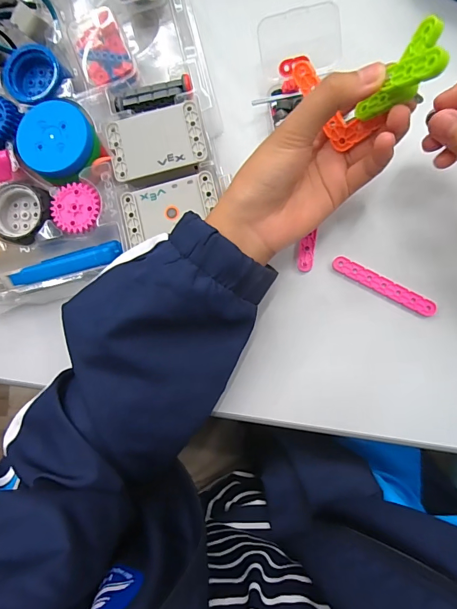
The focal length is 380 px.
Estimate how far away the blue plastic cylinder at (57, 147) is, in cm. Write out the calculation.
Edge pixels: (57, 98), (57, 184)
True size ≈ 7.1 cm
Size in the image = 184 − 98 = 86 px
Depth = focal length × true size / size in the image = 380 × 7.1 / 86 = 31.4 cm
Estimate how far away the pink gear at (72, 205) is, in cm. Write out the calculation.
Edge pixels: (75, 182), (75, 234)
True size ≈ 4.1 cm
Size in the image = 234 − 182 = 52 px
Depth = focal length × true size / size in the image = 380 × 4.1 / 52 = 30.0 cm
